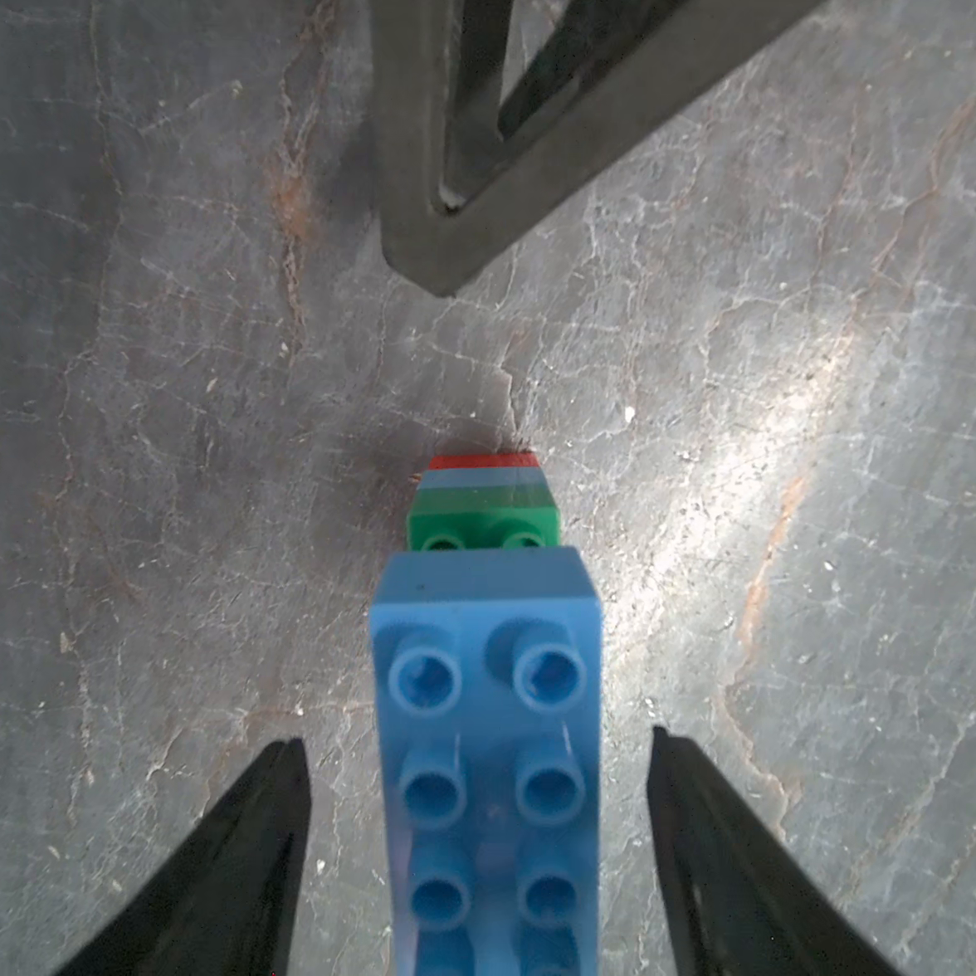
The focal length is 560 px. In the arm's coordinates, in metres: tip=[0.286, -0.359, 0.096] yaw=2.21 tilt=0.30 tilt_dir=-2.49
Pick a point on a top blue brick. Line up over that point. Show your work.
Top blue brick: at (487, 756)
Going straight down, the gripper lands at: (469, 780)
Offset right in the picture ≈ 0.003 m
Offset up in the picture ≈ 0.016 m
Picture right, in the arm's axes = (cos(yaw), sin(yaw)) = (cos(2.21), sin(2.21)) = (-0.597, 0.803)
Picture up, in the arm's axes = (-sin(yaw), cos(yaw)) = (-0.803, -0.597)
Move = offset right · picture right + offset up · picture up = 0.003 · (-0.597, 0.803) + 0.016 · (-0.803, -0.597) = (-0.015, -0.007) m
Target = tip + move = (0.286, -0.359) + (-0.015, -0.007) = (0.271, -0.366) m
Distance to move = √((-0.015)² + (-0.007)²) = 0.017 m
Lined up to begin with (within 0.02 m)? 0.017 < 0.02, so yes
